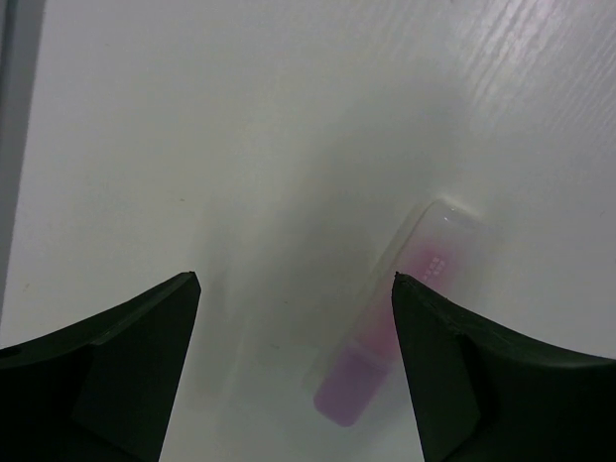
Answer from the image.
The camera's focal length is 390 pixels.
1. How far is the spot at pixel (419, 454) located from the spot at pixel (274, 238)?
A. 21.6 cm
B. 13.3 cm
B. 13.3 cm
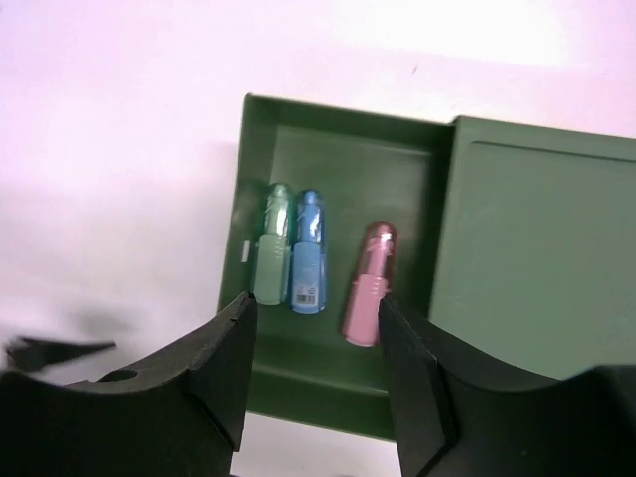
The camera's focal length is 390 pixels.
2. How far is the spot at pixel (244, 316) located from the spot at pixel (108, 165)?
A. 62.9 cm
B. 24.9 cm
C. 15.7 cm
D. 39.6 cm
D. 39.6 cm
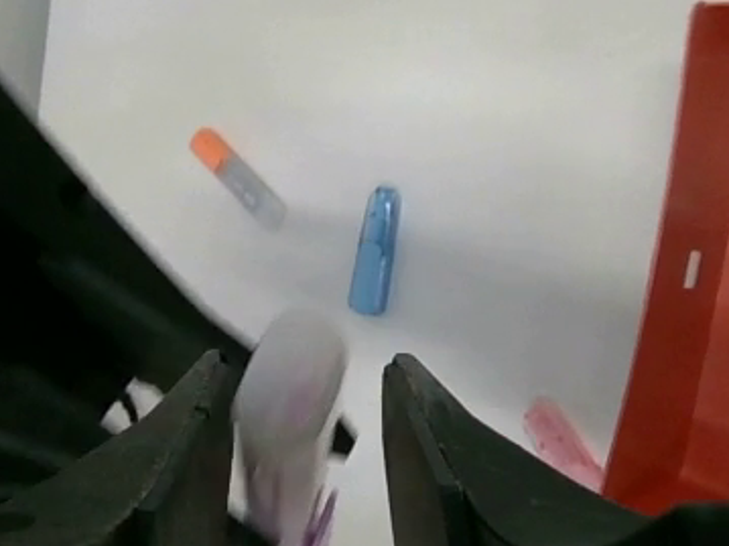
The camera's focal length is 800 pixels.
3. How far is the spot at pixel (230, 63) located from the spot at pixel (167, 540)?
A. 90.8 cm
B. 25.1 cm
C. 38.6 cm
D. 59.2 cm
D. 59.2 cm
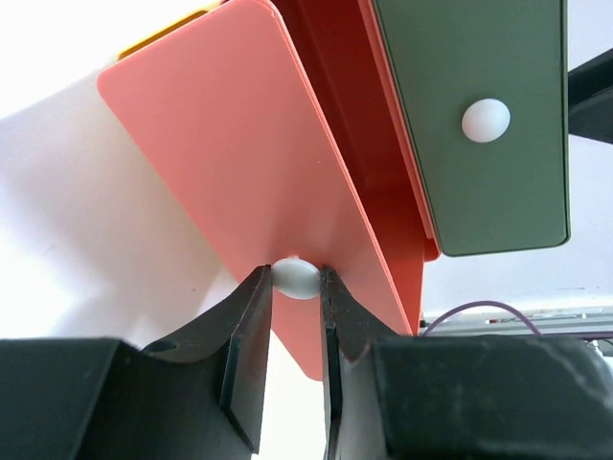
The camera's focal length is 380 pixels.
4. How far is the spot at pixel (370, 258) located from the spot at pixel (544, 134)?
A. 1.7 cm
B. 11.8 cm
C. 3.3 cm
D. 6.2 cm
B. 11.8 cm
